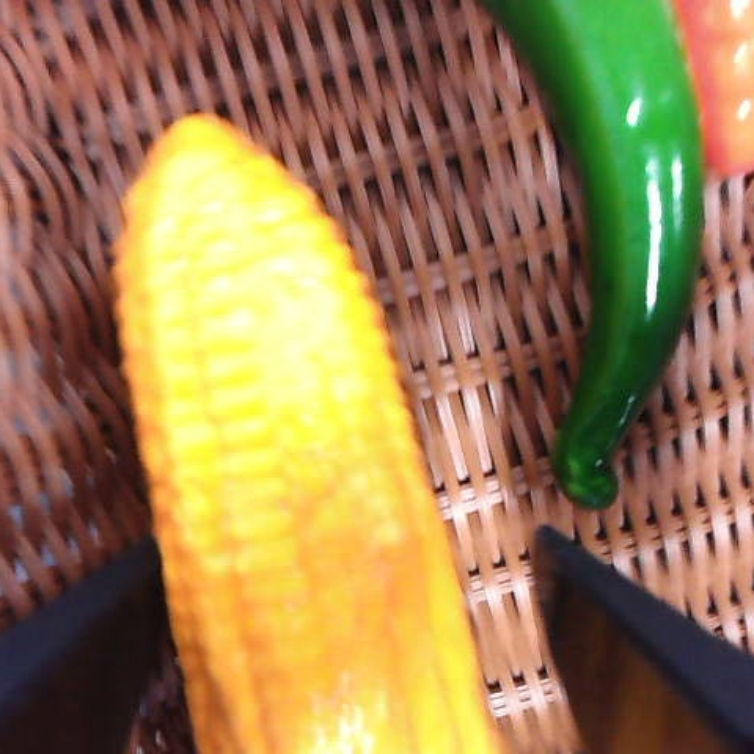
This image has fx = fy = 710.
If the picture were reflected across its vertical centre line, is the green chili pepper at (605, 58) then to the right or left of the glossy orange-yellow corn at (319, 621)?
left
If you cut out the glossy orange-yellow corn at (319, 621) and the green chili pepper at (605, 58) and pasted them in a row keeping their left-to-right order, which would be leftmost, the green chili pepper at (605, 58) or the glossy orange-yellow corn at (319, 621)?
the glossy orange-yellow corn
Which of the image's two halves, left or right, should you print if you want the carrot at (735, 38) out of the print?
left
